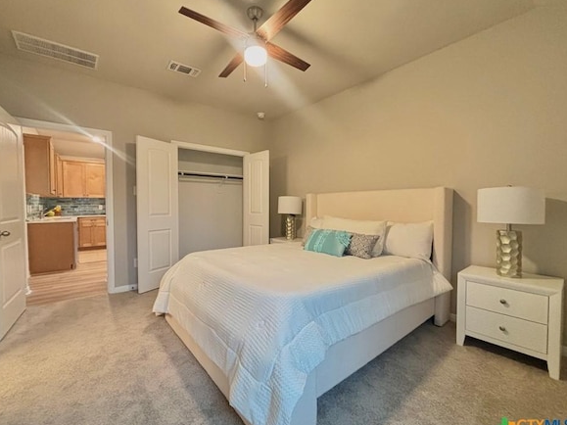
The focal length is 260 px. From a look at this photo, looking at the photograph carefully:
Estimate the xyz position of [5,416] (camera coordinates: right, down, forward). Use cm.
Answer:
(-157, 115, 139)

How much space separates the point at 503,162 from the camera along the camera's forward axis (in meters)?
2.44

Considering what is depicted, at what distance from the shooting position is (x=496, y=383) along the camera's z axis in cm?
181

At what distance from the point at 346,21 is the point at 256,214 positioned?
3.03 meters

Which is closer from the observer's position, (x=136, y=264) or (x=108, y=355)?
(x=108, y=355)

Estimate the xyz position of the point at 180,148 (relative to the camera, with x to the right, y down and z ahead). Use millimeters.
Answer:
(-1695, -1053, 4158)

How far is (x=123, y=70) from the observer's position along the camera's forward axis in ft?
10.2

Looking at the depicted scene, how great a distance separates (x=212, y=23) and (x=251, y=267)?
1.84m

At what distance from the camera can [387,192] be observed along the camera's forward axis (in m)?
3.12

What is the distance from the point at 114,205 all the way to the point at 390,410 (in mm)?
3740

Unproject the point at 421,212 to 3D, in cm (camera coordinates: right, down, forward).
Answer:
(148, -1, 283)

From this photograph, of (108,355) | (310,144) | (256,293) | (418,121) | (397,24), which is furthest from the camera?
(310,144)

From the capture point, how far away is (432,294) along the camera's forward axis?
8.06ft

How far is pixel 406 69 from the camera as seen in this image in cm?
305

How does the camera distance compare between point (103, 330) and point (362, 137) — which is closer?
point (103, 330)

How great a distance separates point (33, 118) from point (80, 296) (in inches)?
89.6

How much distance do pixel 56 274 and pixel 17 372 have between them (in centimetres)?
339

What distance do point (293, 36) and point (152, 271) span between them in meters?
3.38

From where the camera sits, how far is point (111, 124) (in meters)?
3.42

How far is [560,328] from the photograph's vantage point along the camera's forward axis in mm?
1837

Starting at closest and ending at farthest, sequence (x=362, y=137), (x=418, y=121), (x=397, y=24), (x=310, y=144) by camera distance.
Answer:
1. (x=397, y=24)
2. (x=418, y=121)
3. (x=362, y=137)
4. (x=310, y=144)

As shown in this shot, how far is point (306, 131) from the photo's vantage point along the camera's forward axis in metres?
4.33
